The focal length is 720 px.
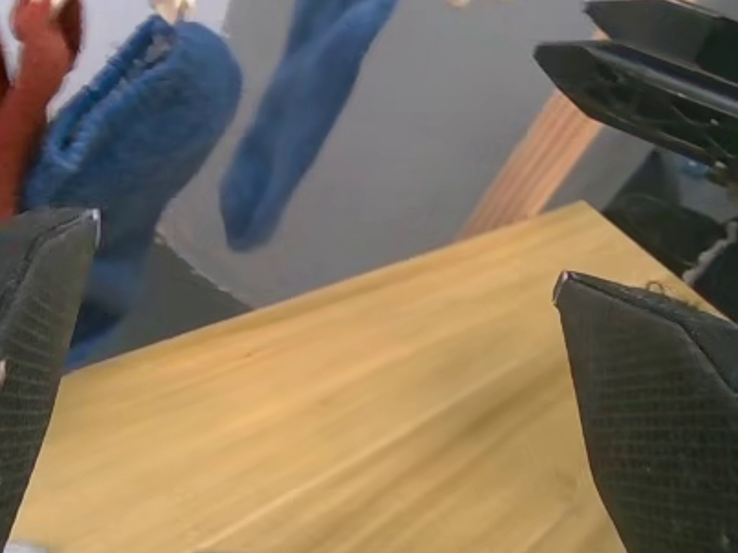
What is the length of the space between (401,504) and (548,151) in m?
0.368

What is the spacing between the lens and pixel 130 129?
239 millimetres

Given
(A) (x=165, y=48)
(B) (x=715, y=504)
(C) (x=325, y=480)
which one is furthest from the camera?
(C) (x=325, y=480)

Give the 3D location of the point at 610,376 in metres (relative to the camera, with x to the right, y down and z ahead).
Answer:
(0.030, 0.013, 0.097)

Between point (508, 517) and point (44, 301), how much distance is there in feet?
1.186

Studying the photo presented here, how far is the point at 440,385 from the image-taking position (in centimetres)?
46.1

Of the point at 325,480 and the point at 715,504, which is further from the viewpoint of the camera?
the point at 325,480

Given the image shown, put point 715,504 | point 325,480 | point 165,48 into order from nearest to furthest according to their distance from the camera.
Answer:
point 715,504 → point 165,48 → point 325,480

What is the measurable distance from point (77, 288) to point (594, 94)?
21.6cm

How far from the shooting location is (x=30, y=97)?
8.40 inches

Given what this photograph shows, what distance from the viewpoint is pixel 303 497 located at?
369 millimetres

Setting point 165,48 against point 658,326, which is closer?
point 658,326

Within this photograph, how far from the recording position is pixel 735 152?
0.247m

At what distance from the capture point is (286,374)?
430 millimetres

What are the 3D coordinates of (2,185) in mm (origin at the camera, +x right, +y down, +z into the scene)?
(-121, -29, 226)

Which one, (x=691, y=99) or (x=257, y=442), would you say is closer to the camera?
(x=691, y=99)

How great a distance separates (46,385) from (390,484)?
1.082ft

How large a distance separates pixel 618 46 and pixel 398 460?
24.3cm

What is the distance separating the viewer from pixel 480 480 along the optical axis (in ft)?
1.355

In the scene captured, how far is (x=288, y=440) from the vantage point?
15.46 inches

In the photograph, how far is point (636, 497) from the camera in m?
0.090

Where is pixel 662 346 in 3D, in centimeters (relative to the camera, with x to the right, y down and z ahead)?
(3.2, 0.8, 8.7)

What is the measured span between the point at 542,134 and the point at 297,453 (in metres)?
0.384
